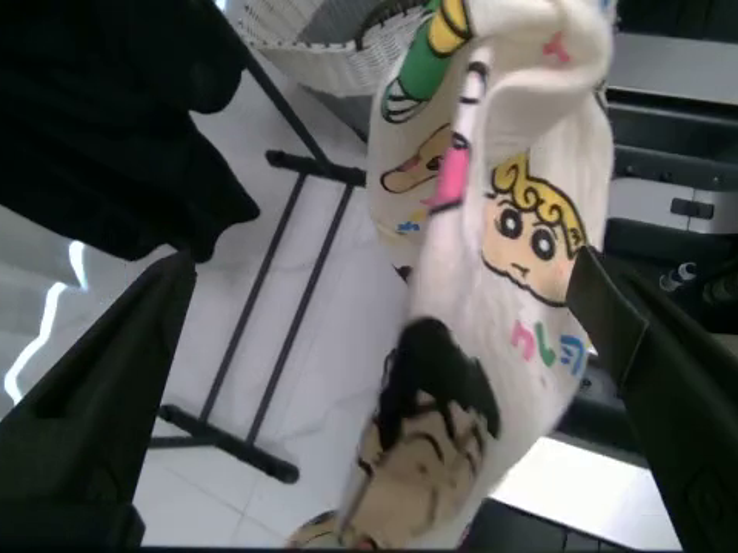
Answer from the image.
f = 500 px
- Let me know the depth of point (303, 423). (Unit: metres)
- 1.129 metres.
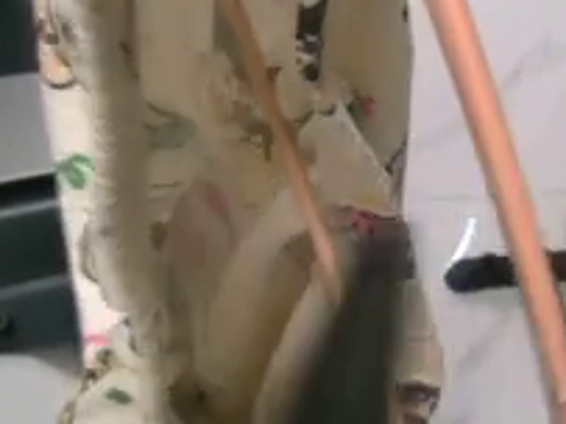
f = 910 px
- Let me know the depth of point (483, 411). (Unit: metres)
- 1.099 metres.
